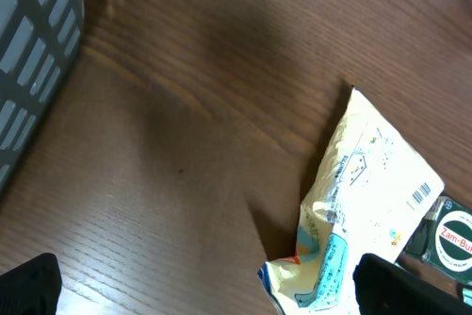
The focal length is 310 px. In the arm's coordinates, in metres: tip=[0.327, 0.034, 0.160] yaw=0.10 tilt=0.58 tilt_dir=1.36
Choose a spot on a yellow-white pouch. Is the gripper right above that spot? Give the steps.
Yellow-white pouch: at (377, 188)
Spot straight below the gripper: (164, 220)
Error right in the picture ~ 0.169 m
Error up in the picture ~ 0.029 m
Picture right, in the arm's axes = (cos(yaw), sin(yaw)) = (cos(0.10), sin(0.10)) = (0.995, 0.100)
Picture up, in the arm's axes = (-sin(yaw), cos(yaw)) = (-0.100, 0.995)
Move = error right * picture right + error up * picture up = 0.169 * (0.995, 0.100) + 0.029 * (-0.100, 0.995) = (0.165, 0.046) m
Goal = tip + move = (0.327, 0.034) + (0.165, 0.046) = (0.492, 0.080) m
Length of the move = sqrt(0.165**2 + 0.046**2) = 0.171 m
Lined up (within 0.02 m)? 0.171 >= 0.02, so no
